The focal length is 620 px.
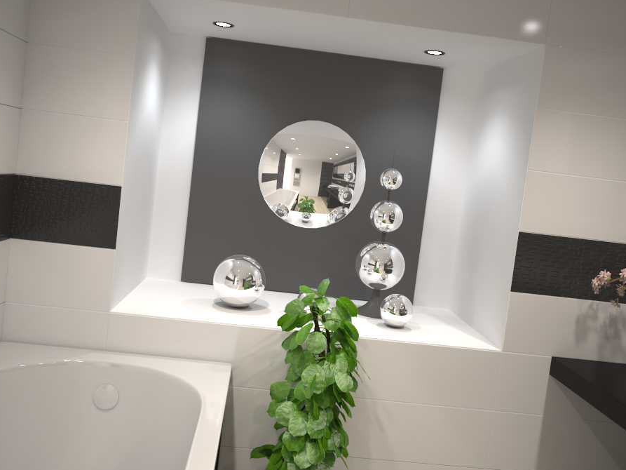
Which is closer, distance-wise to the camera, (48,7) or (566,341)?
(48,7)

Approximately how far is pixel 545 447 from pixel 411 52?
6.74ft

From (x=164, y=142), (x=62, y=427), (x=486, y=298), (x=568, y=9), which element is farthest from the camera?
(x=164, y=142)

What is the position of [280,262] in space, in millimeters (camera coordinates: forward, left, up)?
(3599, 187, -155)

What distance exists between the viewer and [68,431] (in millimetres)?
2580

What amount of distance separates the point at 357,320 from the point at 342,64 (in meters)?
1.44

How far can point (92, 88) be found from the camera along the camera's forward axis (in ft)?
8.62

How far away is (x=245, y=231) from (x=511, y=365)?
1588mm

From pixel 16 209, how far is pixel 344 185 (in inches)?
67.5

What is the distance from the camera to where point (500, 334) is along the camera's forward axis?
293cm

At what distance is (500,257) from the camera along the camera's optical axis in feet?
9.89

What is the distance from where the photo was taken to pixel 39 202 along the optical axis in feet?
8.74

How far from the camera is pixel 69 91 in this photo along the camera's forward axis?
2622 millimetres

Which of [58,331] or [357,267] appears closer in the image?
[58,331]

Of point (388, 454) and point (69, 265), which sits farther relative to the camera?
point (388, 454)

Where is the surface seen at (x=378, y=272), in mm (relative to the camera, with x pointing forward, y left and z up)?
(3207, -338, -192)

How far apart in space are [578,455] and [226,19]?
8.75ft

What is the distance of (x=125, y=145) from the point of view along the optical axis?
2.67 meters

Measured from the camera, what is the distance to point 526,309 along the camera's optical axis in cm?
288

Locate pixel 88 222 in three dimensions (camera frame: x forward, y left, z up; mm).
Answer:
(2689, 976, 57)

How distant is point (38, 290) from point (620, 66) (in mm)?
2770

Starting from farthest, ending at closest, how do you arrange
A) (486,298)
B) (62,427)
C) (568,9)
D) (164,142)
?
(164,142) → (486,298) → (568,9) → (62,427)

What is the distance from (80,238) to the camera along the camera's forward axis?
8.84 ft
